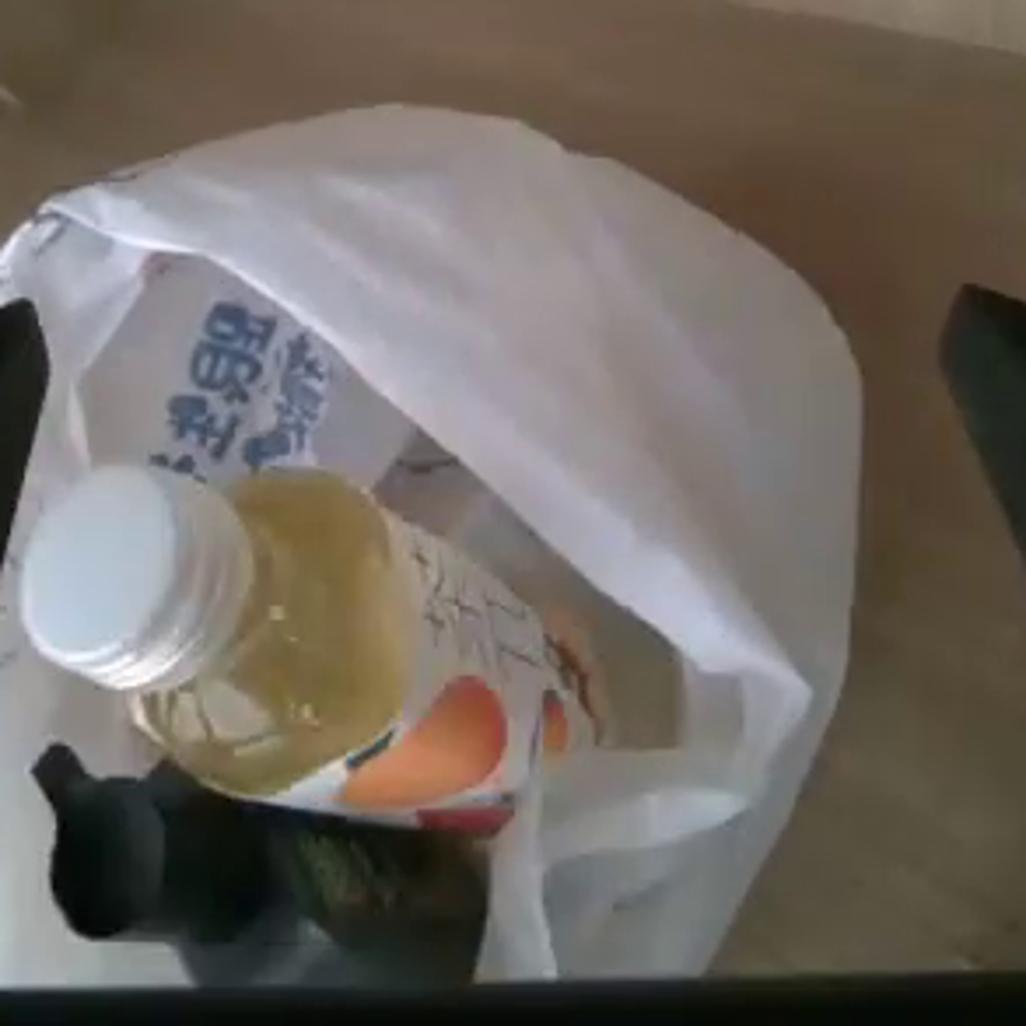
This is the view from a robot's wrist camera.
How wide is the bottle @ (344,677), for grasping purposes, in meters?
0.062
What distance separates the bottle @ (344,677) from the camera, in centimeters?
21.2
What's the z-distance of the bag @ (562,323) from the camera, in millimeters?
273
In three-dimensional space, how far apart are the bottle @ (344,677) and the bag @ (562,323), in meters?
0.104
